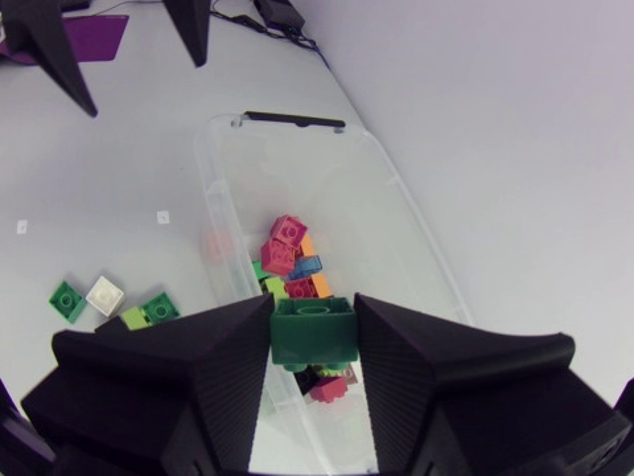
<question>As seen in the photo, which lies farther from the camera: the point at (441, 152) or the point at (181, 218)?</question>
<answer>The point at (441, 152)</answer>
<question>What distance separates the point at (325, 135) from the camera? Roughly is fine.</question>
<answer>Roughly 11 in</answer>
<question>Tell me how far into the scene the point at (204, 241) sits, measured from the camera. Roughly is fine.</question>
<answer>Roughly 13 in</answer>
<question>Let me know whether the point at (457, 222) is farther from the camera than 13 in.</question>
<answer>Yep</answer>
